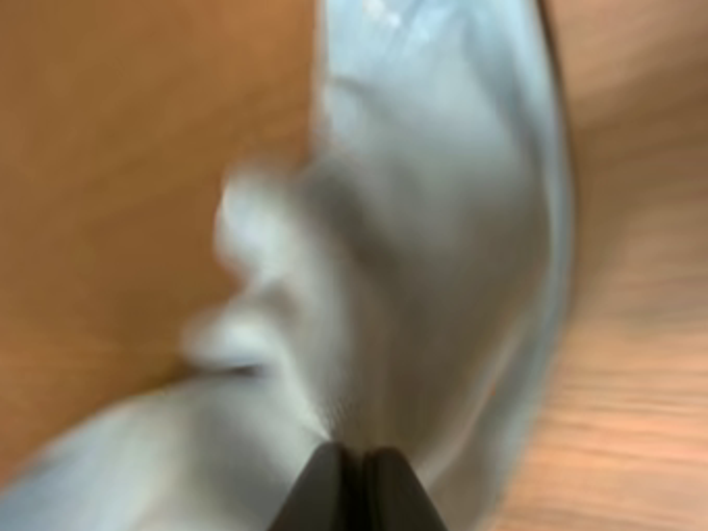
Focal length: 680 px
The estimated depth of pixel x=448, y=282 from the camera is 229 millimeters.
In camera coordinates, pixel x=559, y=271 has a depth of 228 millimeters.
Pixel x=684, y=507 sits 238 millimeters from the camera.
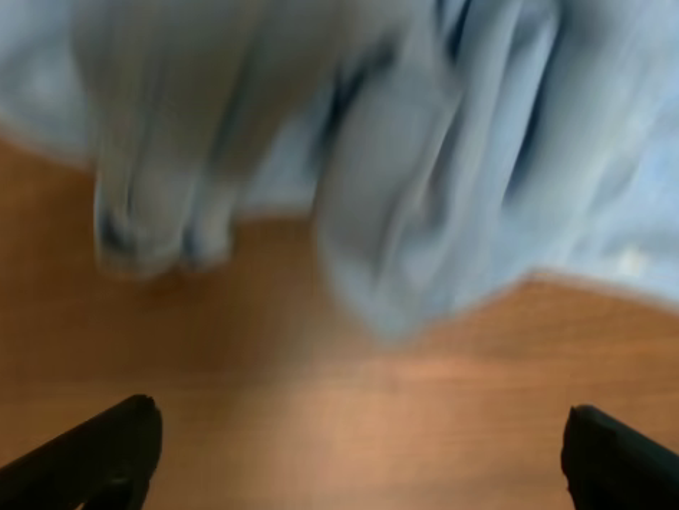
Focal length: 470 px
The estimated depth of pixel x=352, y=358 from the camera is 200 millimeters.
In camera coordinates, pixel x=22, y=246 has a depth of 175 millimeters.
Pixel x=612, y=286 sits 194 millimeters from the camera.
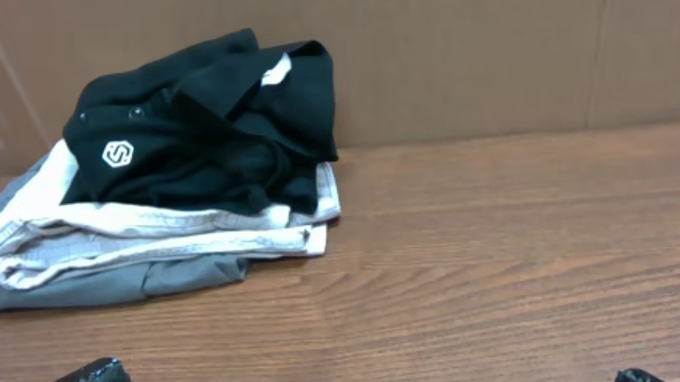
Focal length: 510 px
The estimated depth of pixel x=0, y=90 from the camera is 627 millimeters.
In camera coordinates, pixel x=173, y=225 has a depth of 400 millimeters.
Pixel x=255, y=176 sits 408 millimeters from the camera.
